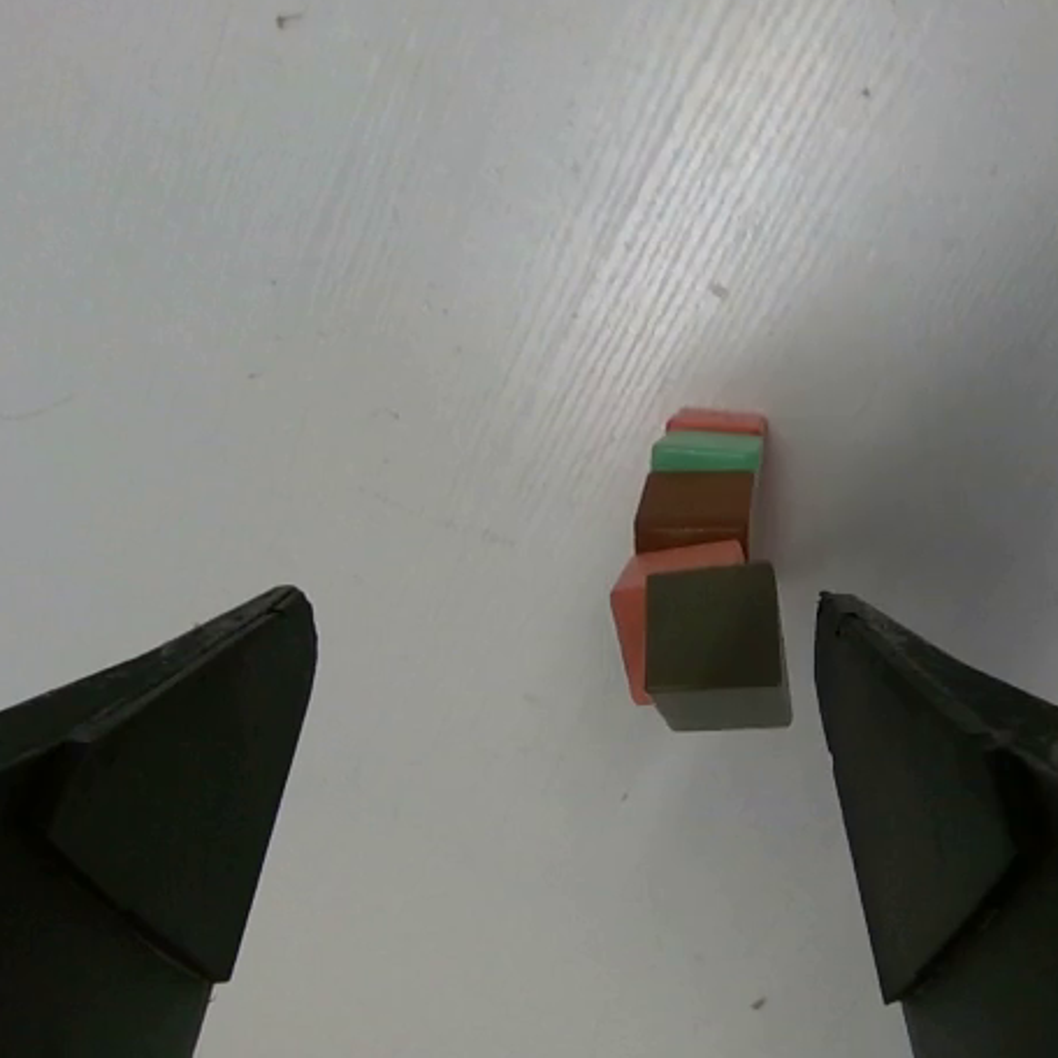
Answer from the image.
- In the photo, compared with the green slab at (x=685, y=453), is the dark brown block at (x=715, y=650) down or up?
- Down.
- Would the dark brown block at (x=715, y=650) turn out narrow enough for fingers spreading to 14 millimetres? Return a boolean.
- False
